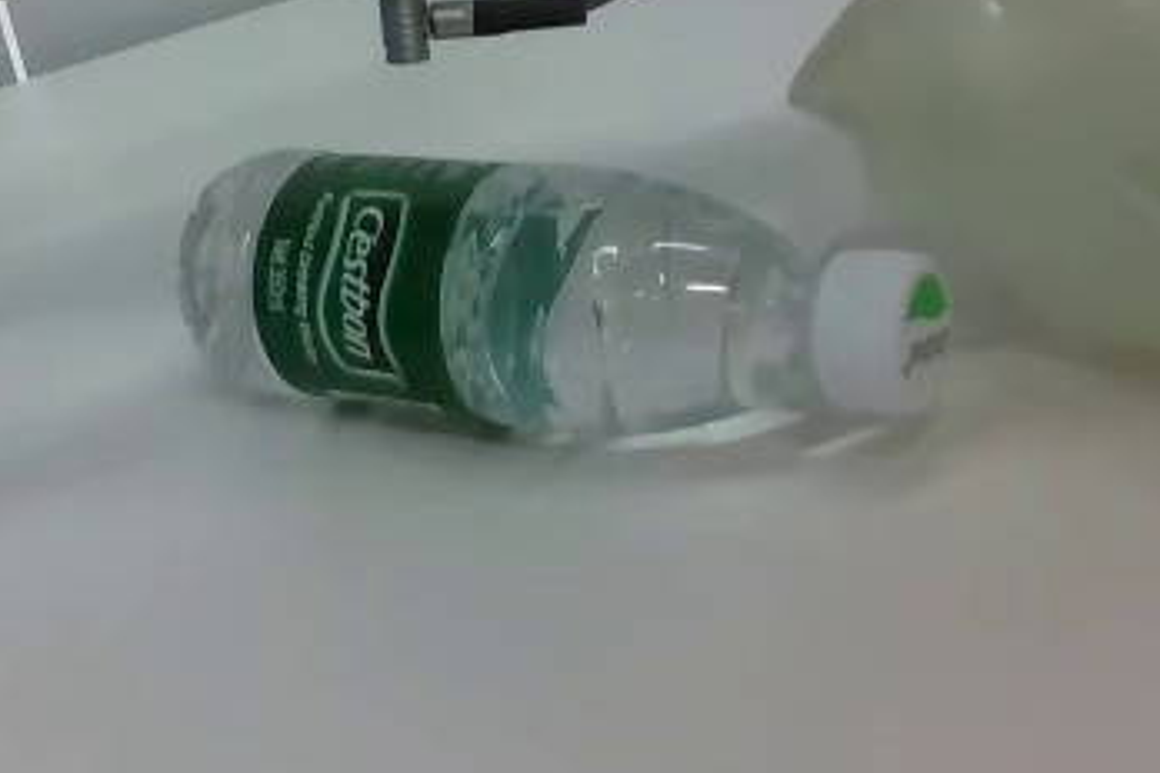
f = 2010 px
In reality, the bottle cap located at (878,321) is 27 millimetres wide.
